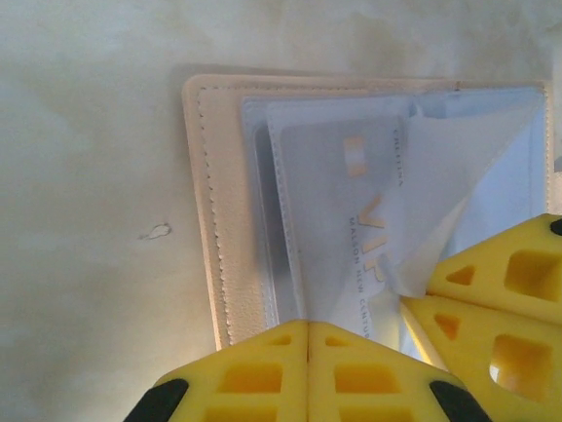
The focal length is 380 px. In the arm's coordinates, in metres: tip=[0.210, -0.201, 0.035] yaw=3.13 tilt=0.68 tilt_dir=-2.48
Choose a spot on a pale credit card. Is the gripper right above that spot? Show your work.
Pale credit card: pixel (331, 217)
Going straight down, the gripper lands at: (270, 315)
Gap right in the picture ≈ 0.020 m
Gap up in the picture ≈ 0.028 m
Picture right, in the arm's axes = (cos(yaw), sin(yaw)) = (cos(3.13), sin(3.13)) = (-1.000, 0.012)
Picture up, in the arm's axes = (-sin(yaw), cos(yaw)) = (-0.012, -1.000)
Move = gap right × picture right + gap up × picture up = 0.020 × (-1.000, 0.012) + 0.028 × (-0.012, -1.000) = (-0.020, -0.028) m
Goal = tip + move = (0.210, -0.201) + (-0.020, -0.028) = (0.190, -0.229) m
Distance to move = √((-0.020)² + (-0.028)²) = 0.034 m
Lined up (within 0.02 m)? 0.034 ≥ 0.02, so no
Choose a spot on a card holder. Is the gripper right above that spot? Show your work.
Card holder: pixel (209, 209)
Going straight down, the gripper lands at: (270, 315)
Gap right in the picture ≈ -0.016 m
Gap up in the picture ≈ 0.032 m
Picture right, in the arm's axes = (cos(yaw), sin(yaw)) = (cos(3.13), sin(3.13)) = (-1.000, 0.012)
Picture up, in the arm's axes = (-sin(yaw), cos(yaw)) = (-0.012, -1.000)
Move = gap right × picture right + gap up × picture up = -0.016 × (-1.000, 0.012) + 0.032 × (-0.012, -1.000) = (0.016, -0.032) m
Goal = tip + move = (0.210, -0.201) + (0.016, -0.032) = (0.226, -0.233) m
Distance to move = √(0.016² + (-0.032)²) = 0.036 m
Lined up (within 0.02 m)? 0.036 ≥ 0.02, so no
